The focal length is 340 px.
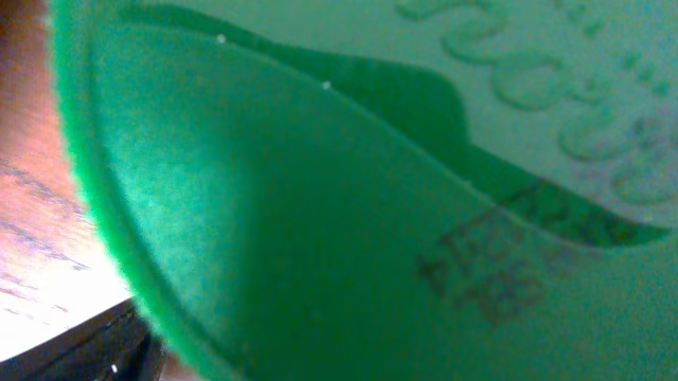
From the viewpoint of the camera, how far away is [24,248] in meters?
0.096

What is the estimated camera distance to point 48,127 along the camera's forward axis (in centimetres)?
9.8

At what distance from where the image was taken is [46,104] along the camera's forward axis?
0.098m

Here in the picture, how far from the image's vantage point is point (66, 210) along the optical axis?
0.322ft

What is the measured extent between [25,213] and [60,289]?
0.078ft

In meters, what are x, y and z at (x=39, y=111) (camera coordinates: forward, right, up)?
(0.098, -0.085, 0.022)

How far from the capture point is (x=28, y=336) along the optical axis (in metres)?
0.095

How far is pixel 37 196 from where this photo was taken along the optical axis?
3.82 inches

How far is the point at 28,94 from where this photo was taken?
0.320 feet

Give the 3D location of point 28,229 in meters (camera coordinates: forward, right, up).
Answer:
(0.096, -0.087, -0.011)

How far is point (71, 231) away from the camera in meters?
0.098
